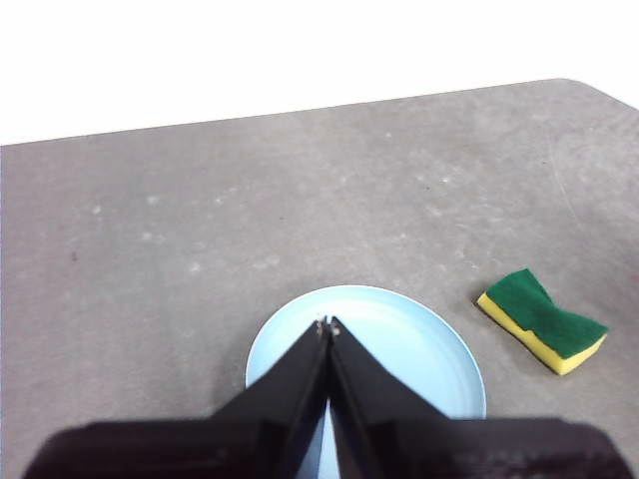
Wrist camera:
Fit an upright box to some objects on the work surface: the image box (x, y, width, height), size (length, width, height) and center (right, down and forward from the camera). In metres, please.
- green and yellow sponge: [477, 268, 131, 107]; [0.103, 0.062, 0.039]; [0.220, 0.084, 0.453] m

